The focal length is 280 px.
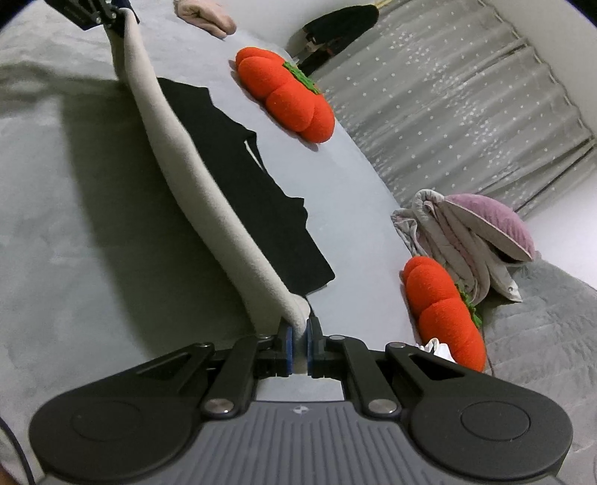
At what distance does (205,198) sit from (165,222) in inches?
4.86

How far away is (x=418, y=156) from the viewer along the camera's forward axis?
7.394ft

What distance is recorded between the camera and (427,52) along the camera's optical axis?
6.261 feet

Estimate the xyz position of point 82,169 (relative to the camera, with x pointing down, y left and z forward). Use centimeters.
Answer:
(-7.9, 18.9, 17.9)

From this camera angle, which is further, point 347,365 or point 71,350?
point 71,350

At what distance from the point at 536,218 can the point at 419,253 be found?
1903 mm

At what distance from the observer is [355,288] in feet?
1.54

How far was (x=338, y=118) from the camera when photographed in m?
2.46

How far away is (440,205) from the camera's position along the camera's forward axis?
3.214 feet

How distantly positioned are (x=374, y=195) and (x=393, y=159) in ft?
5.08

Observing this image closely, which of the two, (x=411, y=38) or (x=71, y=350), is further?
(x=411, y=38)

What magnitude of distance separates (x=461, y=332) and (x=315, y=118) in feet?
2.09

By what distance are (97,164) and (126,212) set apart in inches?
2.39

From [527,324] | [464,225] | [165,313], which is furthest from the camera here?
[464,225]

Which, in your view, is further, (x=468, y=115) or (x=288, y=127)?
(x=468, y=115)

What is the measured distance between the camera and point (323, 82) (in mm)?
2413

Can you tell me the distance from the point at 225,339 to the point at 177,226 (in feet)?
0.37

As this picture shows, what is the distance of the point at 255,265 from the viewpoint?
0.14 meters

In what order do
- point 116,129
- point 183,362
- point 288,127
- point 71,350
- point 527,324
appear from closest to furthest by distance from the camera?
point 183,362 → point 71,350 → point 116,129 → point 288,127 → point 527,324

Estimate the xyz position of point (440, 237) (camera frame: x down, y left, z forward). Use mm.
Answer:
(-88, -560, 1002)

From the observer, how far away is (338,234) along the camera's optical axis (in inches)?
21.39

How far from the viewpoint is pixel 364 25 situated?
1.95m

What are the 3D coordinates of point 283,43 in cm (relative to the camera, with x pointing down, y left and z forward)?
(-225.0, 16.4, 225.0)
